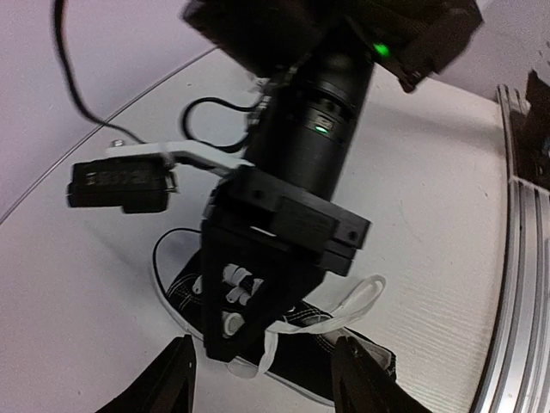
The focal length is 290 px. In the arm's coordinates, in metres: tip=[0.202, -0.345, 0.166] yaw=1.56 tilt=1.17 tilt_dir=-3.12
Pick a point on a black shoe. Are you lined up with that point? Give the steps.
Black shoe: at (301, 366)
Going straight down, the gripper lands at: (285, 387)
Gap right in the image ≈ 0.014 m
Gap up in the image ≈ 0.015 m
Image right, in the arm's axes = (cos(yaw), sin(yaw)) = (cos(1.56), sin(1.56)) = (0.011, 1.000)
Image up, in the arm's axes = (-sin(yaw), cos(yaw)) = (-1.000, 0.011)
Move = gap right * image right + gap up * image up = 0.014 * (0.011, 1.000) + 0.015 * (-1.000, 0.011) = (-0.015, 0.014) m
Target = tip + move = (0.202, -0.345) + (-0.015, 0.014) = (0.187, -0.331) m
Length of the move = sqrt((-0.015)^2 + 0.014^2) = 0.021 m
Lined up (within 0.02 m)? 0.021 >= 0.02, so no
